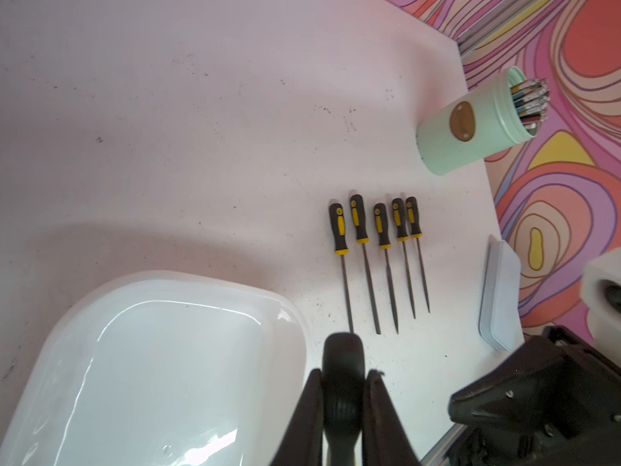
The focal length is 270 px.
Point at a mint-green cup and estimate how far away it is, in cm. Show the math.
Pixel: (458, 140)
Edge pixels: (464, 95), (489, 155)
Span in pixels = √((489 − 464)² + (155 − 95)²) = 65 px
True span ≈ 9.7 cm
Depth = focal length × true span / span in pixels = 270 × 9.7 / 65 = 40.3 cm
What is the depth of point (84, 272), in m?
0.198
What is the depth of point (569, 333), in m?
0.194
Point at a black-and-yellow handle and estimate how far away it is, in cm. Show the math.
Pixel: (336, 209)
Edge pixels: (334, 203), (342, 254)
Span in pixels = √((342 − 334)² + (254 − 203)²) = 52 px
True span ≈ 6.1 cm
Depth = focal length × true span / span in pixels = 270 × 6.1 / 52 = 31.7 cm
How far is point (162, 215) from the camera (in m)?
0.234
